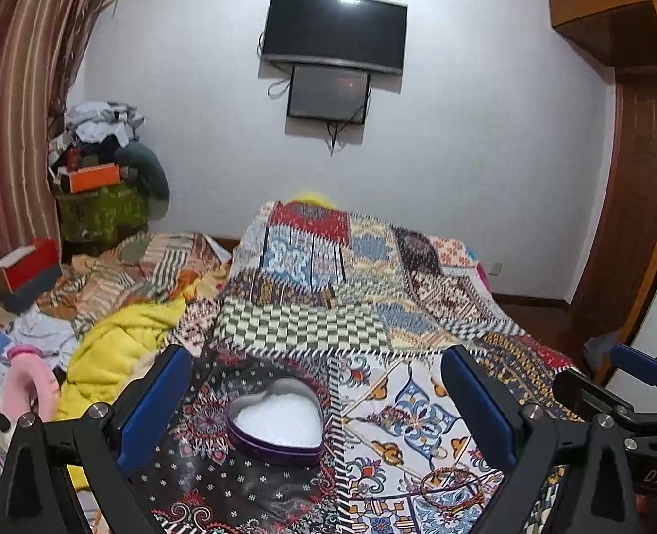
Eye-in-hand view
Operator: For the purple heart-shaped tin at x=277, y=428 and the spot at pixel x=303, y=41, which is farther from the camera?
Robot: Looks like the spot at pixel x=303, y=41.
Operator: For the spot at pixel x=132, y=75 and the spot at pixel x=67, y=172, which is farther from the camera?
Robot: Looks like the spot at pixel x=132, y=75.
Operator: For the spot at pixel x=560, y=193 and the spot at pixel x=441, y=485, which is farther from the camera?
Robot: Looks like the spot at pixel x=560, y=193.
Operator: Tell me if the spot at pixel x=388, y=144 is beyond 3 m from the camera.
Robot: No.
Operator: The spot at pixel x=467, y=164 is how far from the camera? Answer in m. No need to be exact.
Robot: It's about 1.5 m away.
